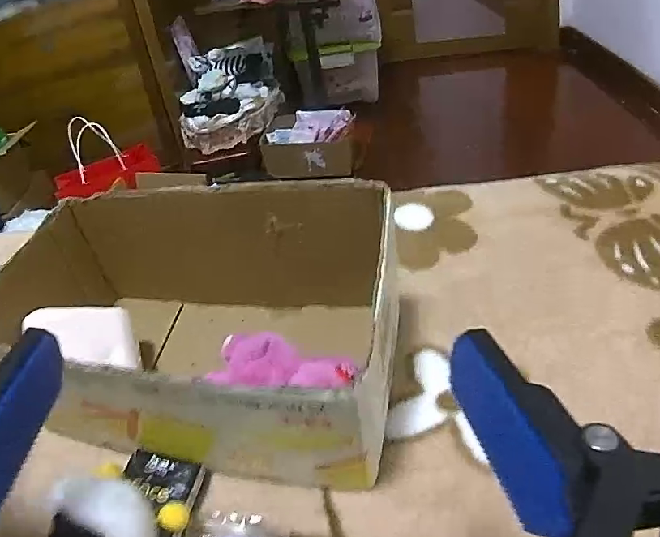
the point at (407, 116) farther than the pale pink cushion near (89, 333) by: 129.6 cm
the open cardboard box near (259, 435) depth estimate: 23.2 cm
front-most of the point at (490, 437), the small black packet near (166, 479): the point at (490, 437)
camera-to-pink plush toy near (276, 362) distance: 29.1 cm
the point at (417, 140) distance to camera: 147.6 cm
the point at (415, 254) range from camera: 40.4 cm
